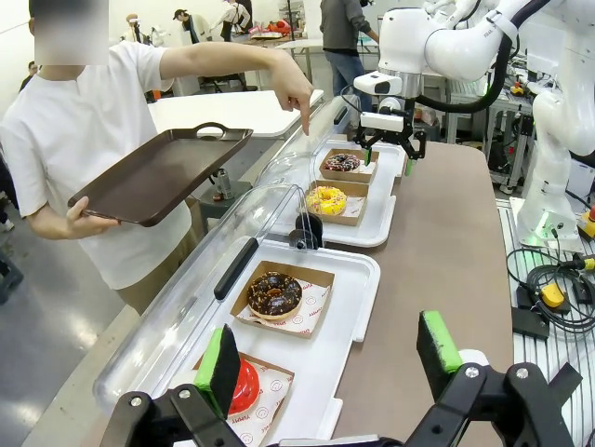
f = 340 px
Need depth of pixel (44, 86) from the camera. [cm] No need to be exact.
45
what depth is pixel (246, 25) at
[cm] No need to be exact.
319
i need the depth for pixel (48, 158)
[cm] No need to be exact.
49
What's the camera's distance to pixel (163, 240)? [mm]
759
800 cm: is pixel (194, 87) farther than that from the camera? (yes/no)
No.
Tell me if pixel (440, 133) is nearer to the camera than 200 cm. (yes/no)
No.
